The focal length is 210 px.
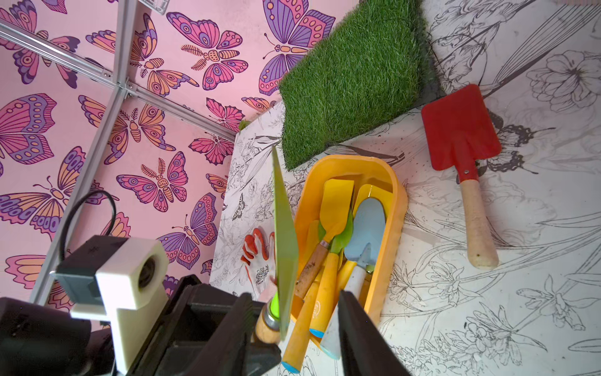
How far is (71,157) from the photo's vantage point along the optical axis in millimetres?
590

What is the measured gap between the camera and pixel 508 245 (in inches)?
8.46

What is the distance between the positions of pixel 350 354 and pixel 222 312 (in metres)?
0.119

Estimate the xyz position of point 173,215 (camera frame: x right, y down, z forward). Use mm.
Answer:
(-426, 102, 741)

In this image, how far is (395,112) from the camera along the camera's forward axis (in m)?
0.328

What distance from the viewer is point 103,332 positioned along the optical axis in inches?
6.95

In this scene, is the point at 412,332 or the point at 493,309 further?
the point at 412,332

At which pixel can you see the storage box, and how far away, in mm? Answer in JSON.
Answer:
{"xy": [395, 211], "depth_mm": 250}

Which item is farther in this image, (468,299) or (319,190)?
(319,190)

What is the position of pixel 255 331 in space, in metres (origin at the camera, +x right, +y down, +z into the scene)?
(-0.029, 0.100, 0.153)

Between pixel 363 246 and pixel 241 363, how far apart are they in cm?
25.2

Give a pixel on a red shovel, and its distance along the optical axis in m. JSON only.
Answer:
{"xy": [462, 130], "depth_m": 0.261}

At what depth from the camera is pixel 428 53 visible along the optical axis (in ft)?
1.037

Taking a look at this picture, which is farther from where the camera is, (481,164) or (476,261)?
(481,164)

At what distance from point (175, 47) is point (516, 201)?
74.7 centimetres

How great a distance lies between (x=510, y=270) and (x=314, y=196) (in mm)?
253

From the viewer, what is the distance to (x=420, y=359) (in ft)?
0.802

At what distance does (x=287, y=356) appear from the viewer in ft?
0.840

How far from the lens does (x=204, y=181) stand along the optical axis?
2.719 feet
